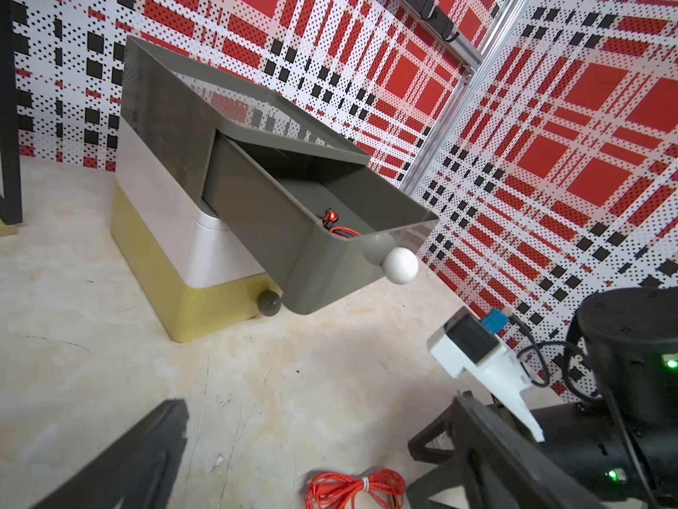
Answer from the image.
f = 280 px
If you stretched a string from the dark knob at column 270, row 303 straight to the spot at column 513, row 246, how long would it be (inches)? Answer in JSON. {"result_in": 24.7}
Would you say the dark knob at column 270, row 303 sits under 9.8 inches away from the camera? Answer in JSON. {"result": false}
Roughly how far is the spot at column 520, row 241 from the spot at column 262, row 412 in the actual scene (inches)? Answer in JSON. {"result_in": 26.8}
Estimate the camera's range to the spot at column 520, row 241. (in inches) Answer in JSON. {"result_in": 27.8}
